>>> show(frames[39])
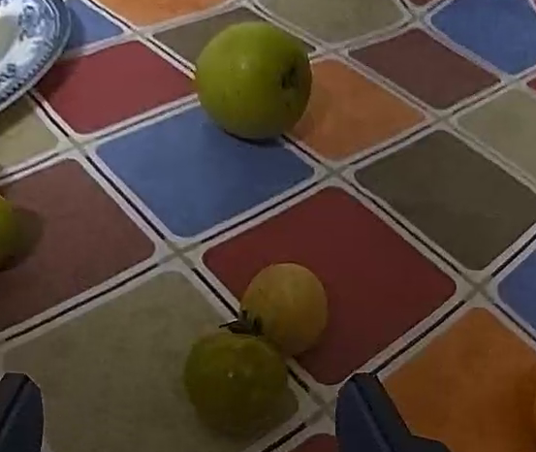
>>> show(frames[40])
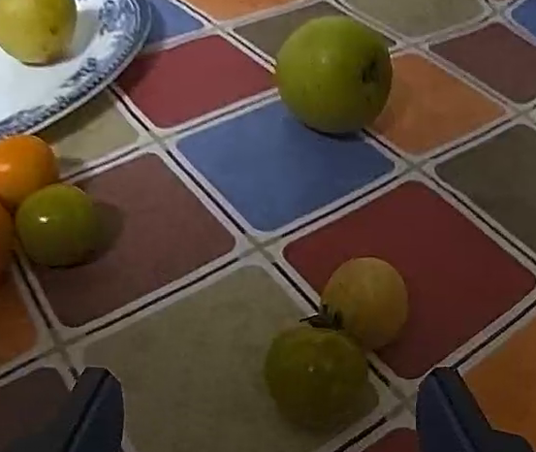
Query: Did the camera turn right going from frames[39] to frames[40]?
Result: no
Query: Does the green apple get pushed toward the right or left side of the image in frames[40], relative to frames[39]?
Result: right
